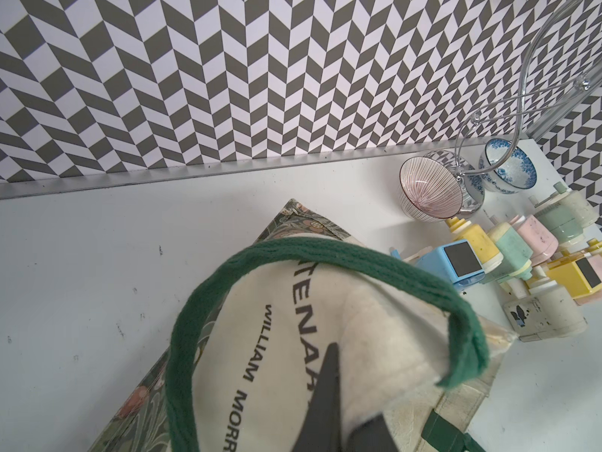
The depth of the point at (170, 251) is 35.6 cm.
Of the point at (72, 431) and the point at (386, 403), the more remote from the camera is the point at (72, 431).
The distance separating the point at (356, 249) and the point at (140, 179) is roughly 40.8 cm.
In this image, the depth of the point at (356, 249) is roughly 9.9 cm.
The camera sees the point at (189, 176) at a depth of 42.1 cm.
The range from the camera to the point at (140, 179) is 40.3 cm.
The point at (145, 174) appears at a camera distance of 40.8 cm.
